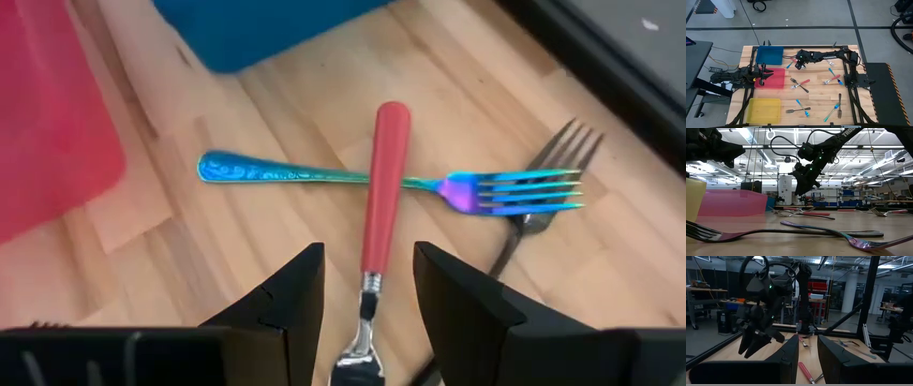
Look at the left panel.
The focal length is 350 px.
Input: what correction lines the end effector up with the dark metal fork located at [552, 150]? horizontal and vertical
Answer in a sentence.
Output: The move is 11 cm to the right and 1 cm up.
Input: How far is the red-handled fork located at [381, 191] laterally from where the fingertips are? Reply in plain English.
Output: 1 cm to the right to line up with the red-handled fork located at [381, 191].
Input: How far are you from the blue fork located at [321, 172]? Measure from the fingertips. Answer in a sentence.
Output: The blue fork located at [321, 172] is 9 cm away.
Input: How far does the TCP still need to travel forward to reach the level of the red-handled fork located at [381, 191]? Tell me briefly.
Output: Roughly 8 cm ahead of the tips.
Input: How much further along its pointing direction must the tool tip go to reach the level of the dark metal fork located at [552, 150]? Answer in a sentence.
Output: That'd be 10 cm.
